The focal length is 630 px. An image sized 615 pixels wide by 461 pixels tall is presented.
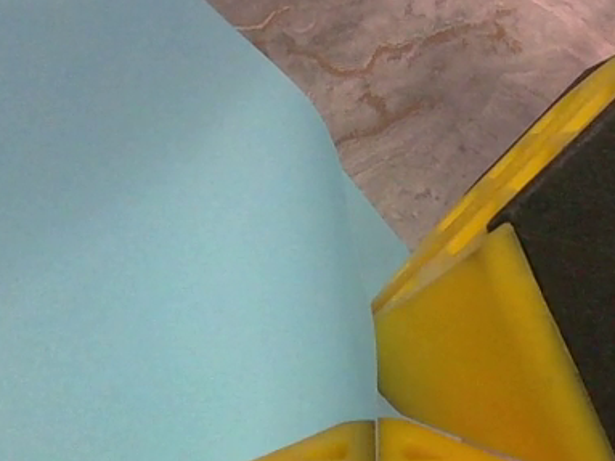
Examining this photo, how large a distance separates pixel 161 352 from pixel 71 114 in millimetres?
51

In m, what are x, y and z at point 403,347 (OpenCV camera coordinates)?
(0.014, 0.017, 0.093)

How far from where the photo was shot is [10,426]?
0.387ft

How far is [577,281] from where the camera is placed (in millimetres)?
71

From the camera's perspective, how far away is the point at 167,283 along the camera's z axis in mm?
133

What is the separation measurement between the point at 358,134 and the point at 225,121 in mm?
34

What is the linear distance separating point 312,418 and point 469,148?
8.3 cm

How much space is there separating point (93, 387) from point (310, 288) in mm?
49

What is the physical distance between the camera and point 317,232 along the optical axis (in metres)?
0.148

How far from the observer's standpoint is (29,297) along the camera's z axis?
123mm

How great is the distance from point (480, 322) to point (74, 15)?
10.6cm

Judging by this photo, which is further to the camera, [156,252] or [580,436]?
[156,252]

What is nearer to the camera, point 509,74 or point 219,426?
point 219,426

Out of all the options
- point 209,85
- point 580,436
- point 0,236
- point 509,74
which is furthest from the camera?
point 509,74

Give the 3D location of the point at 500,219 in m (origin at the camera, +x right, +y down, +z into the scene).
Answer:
(0.023, -0.001, 0.073)

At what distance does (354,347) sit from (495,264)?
7.8 cm

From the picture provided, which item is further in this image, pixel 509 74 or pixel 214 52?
pixel 509 74

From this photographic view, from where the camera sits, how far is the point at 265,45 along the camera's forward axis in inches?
5.93

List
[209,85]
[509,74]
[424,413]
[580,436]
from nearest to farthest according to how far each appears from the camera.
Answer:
[580,436] → [424,413] → [209,85] → [509,74]

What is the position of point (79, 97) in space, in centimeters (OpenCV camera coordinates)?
(-4.6, -2.7, 13.2)

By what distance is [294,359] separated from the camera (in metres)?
0.141

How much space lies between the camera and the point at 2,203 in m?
0.123

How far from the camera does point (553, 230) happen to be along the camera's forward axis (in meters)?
0.071
